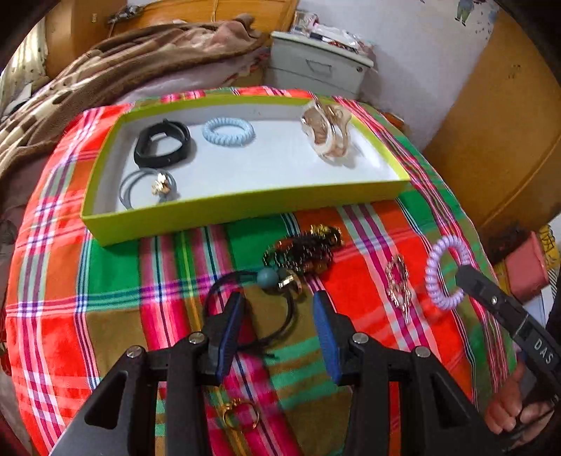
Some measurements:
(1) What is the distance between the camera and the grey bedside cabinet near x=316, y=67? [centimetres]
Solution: 62 cm
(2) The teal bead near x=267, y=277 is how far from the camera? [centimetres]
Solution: 12 cm
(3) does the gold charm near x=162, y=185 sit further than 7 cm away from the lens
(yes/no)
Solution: yes
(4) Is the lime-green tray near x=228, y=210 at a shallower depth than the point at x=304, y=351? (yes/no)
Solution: no
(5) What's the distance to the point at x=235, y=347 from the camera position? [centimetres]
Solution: 9 cm
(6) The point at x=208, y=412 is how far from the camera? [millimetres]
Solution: 88 mm
